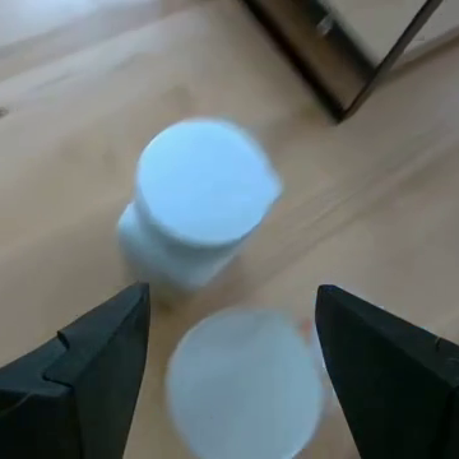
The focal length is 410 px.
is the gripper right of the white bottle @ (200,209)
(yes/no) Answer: Yes.
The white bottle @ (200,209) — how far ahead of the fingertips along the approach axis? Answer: 1.5 cm.
